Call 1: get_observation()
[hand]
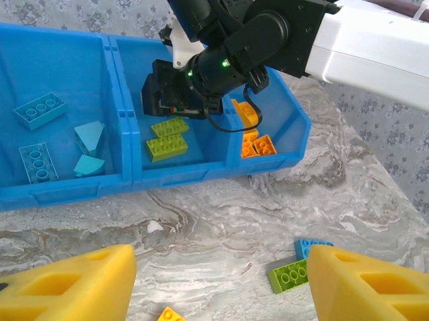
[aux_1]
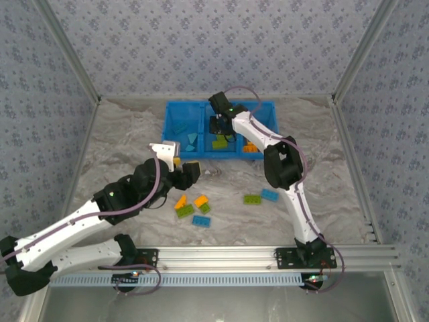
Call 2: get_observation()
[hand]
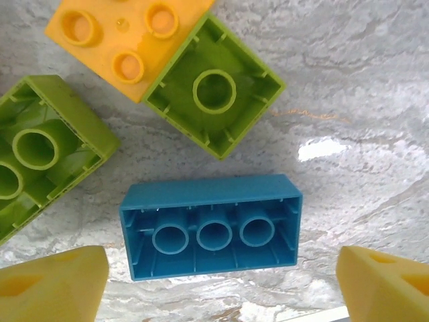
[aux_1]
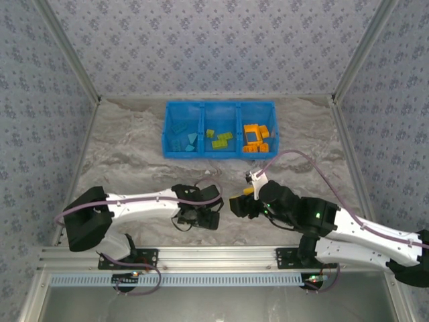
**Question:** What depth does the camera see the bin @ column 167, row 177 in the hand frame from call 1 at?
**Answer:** Around 371 mm

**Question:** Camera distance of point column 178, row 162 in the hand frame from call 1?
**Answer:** Around 448 mm

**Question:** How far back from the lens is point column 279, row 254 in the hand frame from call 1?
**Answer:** Around 415 mm

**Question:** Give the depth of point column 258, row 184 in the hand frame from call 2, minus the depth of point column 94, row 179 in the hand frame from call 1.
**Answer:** -225 mm

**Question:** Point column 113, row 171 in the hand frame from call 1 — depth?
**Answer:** Around 387 mm

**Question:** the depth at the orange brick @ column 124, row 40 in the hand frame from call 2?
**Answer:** Around 75 mm

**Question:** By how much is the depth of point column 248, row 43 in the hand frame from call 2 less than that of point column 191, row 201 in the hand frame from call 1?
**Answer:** 321 mm

